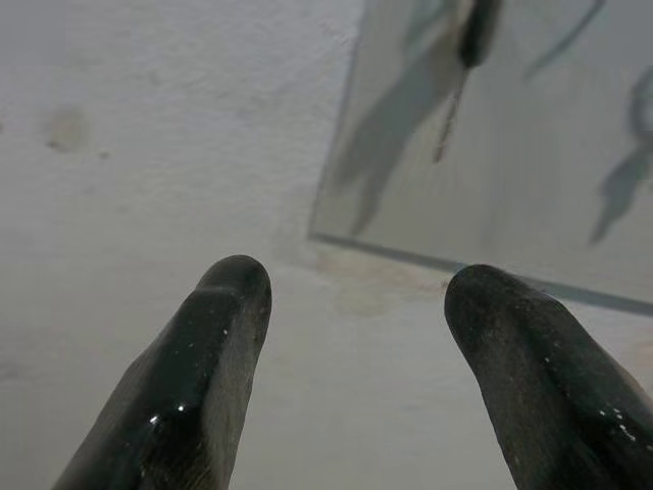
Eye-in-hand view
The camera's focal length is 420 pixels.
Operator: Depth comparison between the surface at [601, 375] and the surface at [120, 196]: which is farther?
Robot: The surface at [120, 196].
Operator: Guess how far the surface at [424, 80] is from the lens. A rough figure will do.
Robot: Roughly 22 centimeters.
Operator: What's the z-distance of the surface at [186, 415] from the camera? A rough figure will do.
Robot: Roughly 6 centimeters.
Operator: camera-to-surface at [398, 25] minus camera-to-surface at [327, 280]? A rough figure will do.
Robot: Roughly -7 centimeters.
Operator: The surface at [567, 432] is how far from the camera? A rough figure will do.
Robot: Roughly 6 centimeters.
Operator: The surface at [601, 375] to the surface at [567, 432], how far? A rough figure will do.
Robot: Roughly 1 centimeter.
